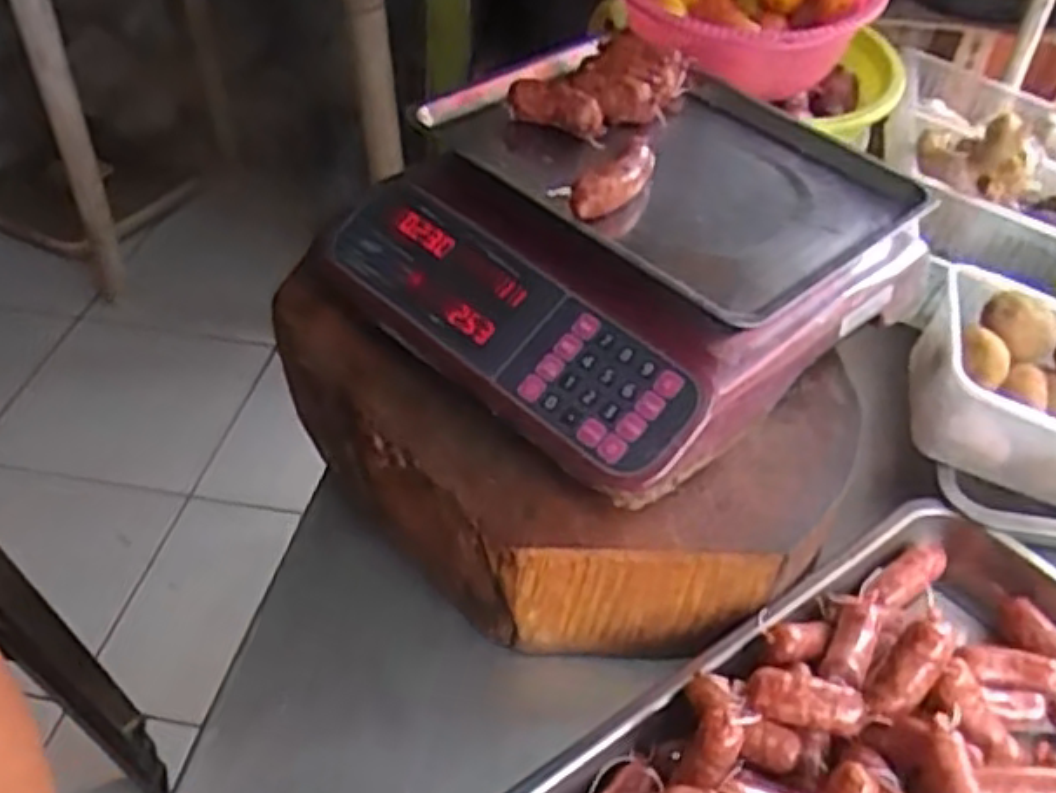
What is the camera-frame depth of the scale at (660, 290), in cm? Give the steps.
Edge pixels: (319, 251), (927, 197)
True span across the view ≈ 44.2 cm
Span in pixels = √((927 - 319)² + (251 - 197)²) = 610 px
Focal length ≈ 1000 px
Depth = focal length × true span / span in pixels = 1000 × 44.2 / 610 = 72.5 cm
